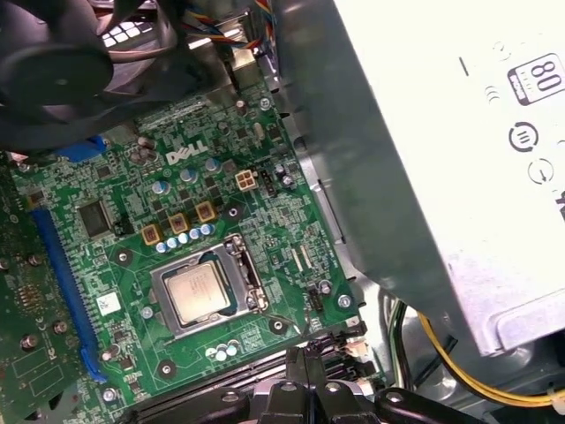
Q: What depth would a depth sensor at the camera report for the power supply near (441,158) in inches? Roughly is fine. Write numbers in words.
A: three inches
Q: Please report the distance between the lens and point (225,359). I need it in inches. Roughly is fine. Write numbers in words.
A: eight inches
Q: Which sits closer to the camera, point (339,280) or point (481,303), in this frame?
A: point (481,303)
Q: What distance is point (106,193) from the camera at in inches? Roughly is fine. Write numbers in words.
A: nine inches
